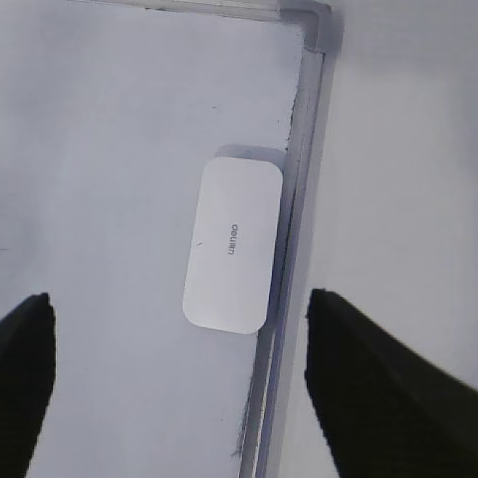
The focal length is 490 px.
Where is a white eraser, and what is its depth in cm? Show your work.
Position in the image: (227, 284)
Edge pixels: (222, 328), (244, 159)
Size in pixels = sqrt((244 - 222)^2 + (328 - 159)^2) = 170 px
Real size ≈ 13.1 cm
Distance from the camera = focal length * real size / size in pixels = 490 * 13.1 / 170 = 37.8 cm
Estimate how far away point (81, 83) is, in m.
0.444
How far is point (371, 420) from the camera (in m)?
0.086
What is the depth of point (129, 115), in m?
0.432
